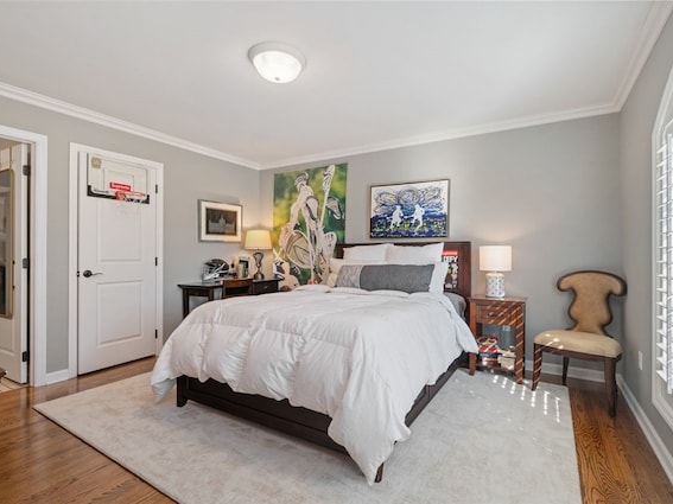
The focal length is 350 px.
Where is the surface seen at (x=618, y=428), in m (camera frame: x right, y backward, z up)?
(1.83, -2.14, -1.14)

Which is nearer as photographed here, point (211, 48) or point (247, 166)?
point (211, 48)

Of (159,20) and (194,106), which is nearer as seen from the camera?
(159,20)

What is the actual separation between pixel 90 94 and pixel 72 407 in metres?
2.53

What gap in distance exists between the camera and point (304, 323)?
1997 millimetres

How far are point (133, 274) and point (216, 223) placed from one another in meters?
1.22

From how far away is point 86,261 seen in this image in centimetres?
344

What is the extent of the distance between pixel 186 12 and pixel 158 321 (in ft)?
10.4

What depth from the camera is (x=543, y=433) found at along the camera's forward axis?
210 centimetres

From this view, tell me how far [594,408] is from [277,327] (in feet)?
7.80

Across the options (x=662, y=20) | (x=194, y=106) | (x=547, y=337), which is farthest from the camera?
(x=194, y=106)

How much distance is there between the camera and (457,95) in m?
2.90

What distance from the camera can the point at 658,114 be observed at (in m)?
1.93

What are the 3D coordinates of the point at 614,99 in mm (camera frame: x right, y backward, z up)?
(2392, -2854, 1317)

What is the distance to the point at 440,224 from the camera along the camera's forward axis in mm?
3805

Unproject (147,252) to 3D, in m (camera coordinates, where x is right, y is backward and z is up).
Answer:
(-2.08, -3.92, 0.00)

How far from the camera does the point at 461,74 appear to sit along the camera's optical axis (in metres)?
2.55

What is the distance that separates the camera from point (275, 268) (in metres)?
5.13

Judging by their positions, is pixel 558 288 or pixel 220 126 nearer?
pixel 558 288

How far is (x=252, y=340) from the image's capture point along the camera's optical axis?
2.12 m

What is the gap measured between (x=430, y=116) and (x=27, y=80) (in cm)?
339

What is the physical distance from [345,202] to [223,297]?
6.21 feet

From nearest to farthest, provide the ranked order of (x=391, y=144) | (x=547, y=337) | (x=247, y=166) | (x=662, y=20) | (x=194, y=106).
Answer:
(x=662, y=20) < (x=547, y=337) < (x=194, y=106) < (x=391, y=144) < (x=247, y=166)
